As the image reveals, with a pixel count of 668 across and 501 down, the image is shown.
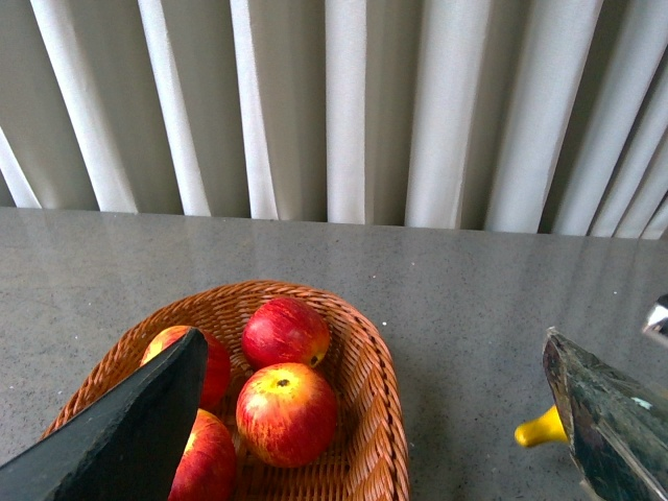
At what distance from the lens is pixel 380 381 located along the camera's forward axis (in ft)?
1.01

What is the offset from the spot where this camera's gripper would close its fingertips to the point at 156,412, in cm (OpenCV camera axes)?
(-4.2, 0.8, -2.5)

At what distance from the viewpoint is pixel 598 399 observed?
7.9 cm

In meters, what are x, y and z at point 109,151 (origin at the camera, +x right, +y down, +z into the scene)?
(-0.355, -0.166, 0.654)

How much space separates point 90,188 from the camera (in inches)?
29.40

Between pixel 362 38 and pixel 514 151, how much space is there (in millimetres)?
276

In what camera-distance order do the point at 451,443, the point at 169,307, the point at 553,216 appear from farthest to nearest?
1. the point at 553,216
2. the point at 169,307
3. the point at 451,443

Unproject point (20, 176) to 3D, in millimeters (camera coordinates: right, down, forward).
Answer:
(-537, -137, 708)

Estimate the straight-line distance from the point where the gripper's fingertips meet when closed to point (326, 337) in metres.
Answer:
0.27

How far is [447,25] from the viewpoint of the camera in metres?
0.52

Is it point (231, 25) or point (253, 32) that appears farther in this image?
point (231, 25)

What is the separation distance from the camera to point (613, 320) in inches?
19.06

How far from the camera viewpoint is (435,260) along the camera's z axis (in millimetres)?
600

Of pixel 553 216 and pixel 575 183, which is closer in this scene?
pixel 575 183

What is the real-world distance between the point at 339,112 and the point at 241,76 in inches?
5.61

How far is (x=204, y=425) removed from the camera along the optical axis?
267mm

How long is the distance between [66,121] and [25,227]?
192 mm

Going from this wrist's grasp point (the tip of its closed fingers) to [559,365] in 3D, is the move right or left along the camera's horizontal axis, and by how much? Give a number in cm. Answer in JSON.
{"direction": "right", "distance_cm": 4.1}

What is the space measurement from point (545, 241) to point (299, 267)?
0.39 m

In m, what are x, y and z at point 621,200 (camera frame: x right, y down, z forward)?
(0.435, -0.085, 0.623)

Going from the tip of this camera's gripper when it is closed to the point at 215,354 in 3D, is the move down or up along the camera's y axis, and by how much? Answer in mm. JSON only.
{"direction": "down", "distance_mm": 56}

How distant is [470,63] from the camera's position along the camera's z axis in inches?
21.10

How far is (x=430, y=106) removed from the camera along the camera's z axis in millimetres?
587

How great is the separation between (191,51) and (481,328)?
0.52 meters

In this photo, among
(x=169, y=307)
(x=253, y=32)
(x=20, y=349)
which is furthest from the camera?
(x=253, y=32)

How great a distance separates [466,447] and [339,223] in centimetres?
43.0

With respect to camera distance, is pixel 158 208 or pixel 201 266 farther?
pixel 158 208
